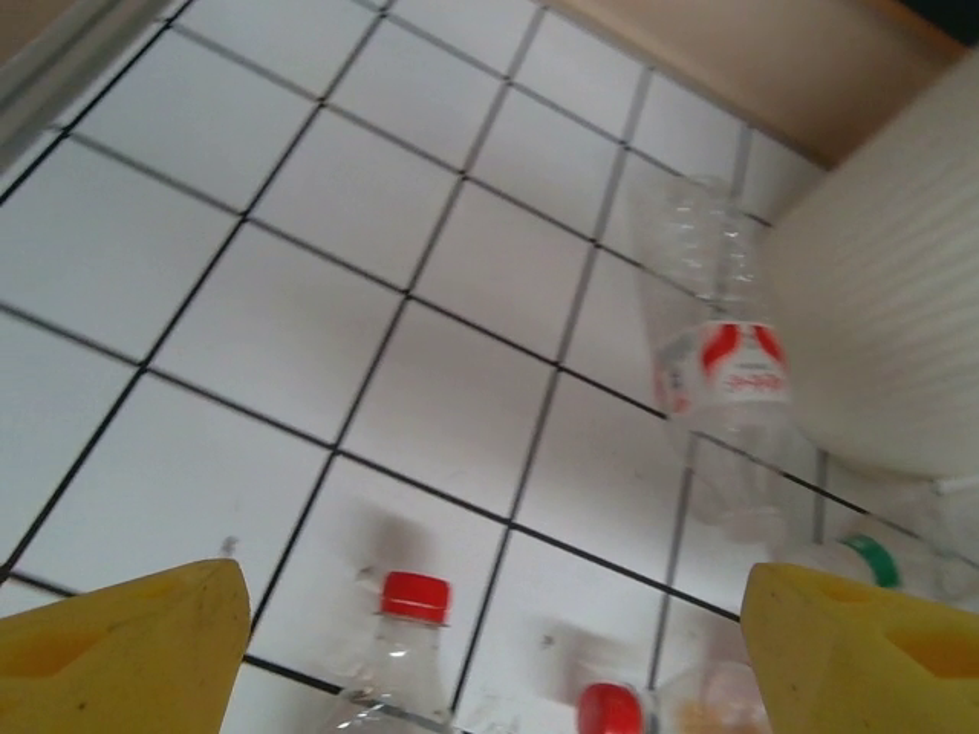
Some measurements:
Question: Work out how far left or right the red-capped bottle at pixel x=401, y=643 is from the claw.
Answer: 0.042 m left.

Question: Tell me how much farther the gripper must advance to line up with the red-capped bottle at pixel x=401, y=643.
Answer: Approx. 0.128 m.

Question: How far do the arm's fingertips sit from the green-capped bottle at pixel x=872, y=558?
Answer: Approx. 0.331 m.

Question: in gripper frame, up/down to the red-capped bottle at pixel x=401, y=643?
Answer: 0.168 m down.

